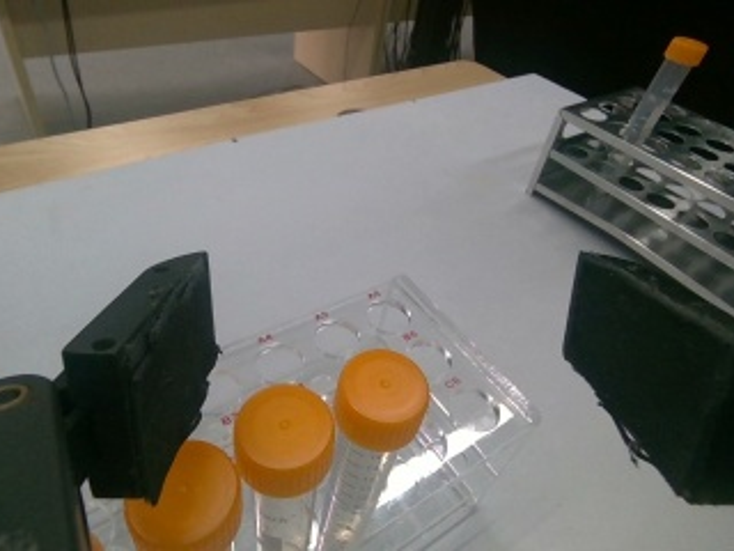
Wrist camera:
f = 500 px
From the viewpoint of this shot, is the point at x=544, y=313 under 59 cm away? Yes.
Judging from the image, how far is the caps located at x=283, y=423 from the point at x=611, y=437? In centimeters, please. 21.3 cm.
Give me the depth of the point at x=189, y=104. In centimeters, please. 187.9 cm.
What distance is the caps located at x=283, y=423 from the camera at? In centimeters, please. 10.0 cm.
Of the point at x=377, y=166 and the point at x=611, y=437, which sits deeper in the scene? The point at x=377, y=166.
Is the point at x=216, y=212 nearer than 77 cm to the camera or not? Yes.
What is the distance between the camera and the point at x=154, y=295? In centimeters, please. 7.5 cm.
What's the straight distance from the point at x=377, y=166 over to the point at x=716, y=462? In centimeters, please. 35.6 cm.
